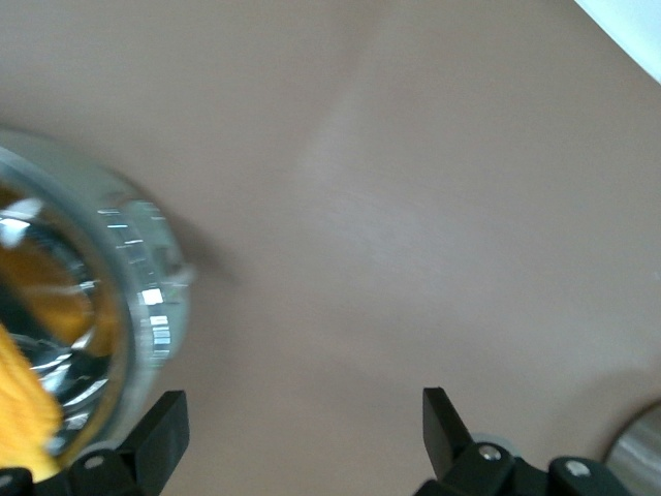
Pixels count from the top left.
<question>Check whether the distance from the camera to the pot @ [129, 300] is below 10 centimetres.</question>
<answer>No.</answer>
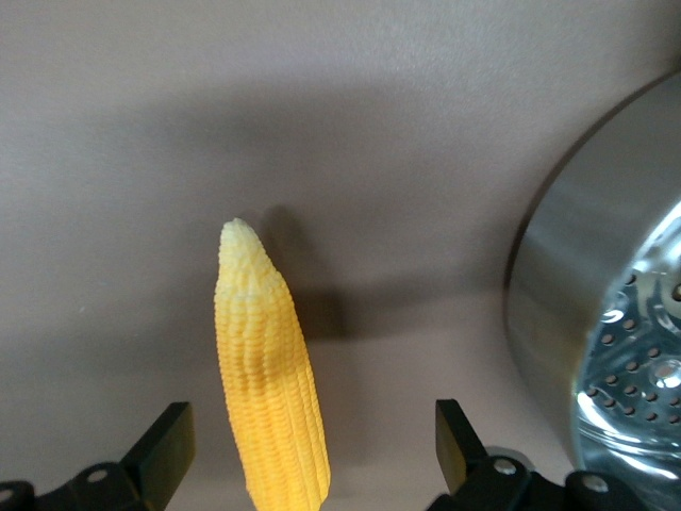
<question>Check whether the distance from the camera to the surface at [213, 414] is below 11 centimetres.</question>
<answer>No.</answer>
